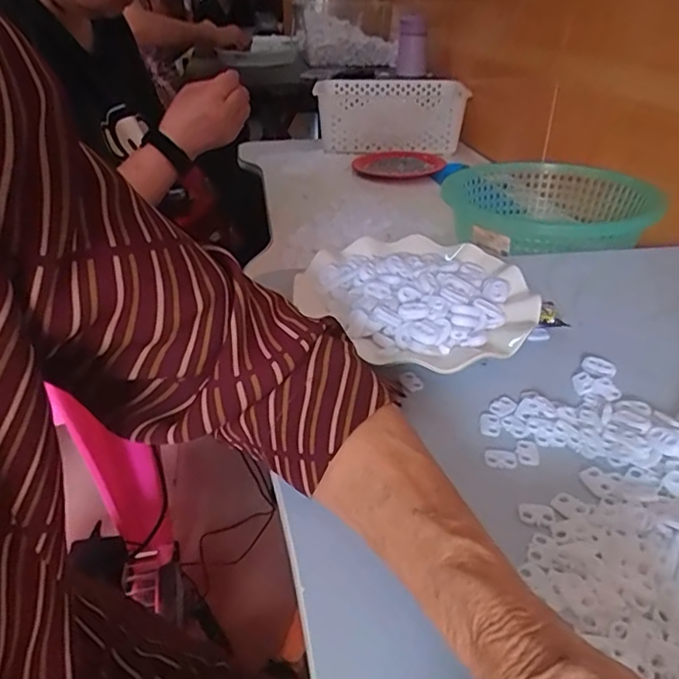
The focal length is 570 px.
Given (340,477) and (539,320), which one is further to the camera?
(539,320)

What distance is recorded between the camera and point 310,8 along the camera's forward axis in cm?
164.5

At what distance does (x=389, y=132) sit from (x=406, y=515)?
115.4 cm

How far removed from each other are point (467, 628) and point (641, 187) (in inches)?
24.65

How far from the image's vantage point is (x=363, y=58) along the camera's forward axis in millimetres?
1622

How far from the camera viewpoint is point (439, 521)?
227 millimetres

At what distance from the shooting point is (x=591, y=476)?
0.315 metres

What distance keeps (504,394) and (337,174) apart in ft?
2.565

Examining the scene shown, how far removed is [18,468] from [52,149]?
4.83 inches

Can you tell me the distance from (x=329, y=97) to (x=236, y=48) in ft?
2.123

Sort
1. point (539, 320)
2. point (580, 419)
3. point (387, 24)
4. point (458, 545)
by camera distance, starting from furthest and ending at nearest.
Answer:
point (387, 24)
point (539, 320)
point (580, 419)
point (458, 545)

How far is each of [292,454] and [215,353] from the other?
0.207 feet

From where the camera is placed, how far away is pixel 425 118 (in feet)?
4.040

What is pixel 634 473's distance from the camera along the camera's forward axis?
31.4 cm

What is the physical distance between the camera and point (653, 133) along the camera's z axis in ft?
2.437

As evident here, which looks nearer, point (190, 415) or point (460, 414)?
point (190, 415)

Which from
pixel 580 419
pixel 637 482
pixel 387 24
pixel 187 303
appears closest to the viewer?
pixel 187 303

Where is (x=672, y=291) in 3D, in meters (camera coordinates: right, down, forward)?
(0.296, -0.042, 0.503)

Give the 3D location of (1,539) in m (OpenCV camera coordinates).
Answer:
(-0.133, 0.079, 0.223)

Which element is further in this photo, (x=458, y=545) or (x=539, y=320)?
(x=539, y=320)

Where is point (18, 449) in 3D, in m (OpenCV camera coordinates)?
(-0.125, 0.043, 0.220)

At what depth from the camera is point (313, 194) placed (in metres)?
1.007

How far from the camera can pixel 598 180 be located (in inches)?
28.02
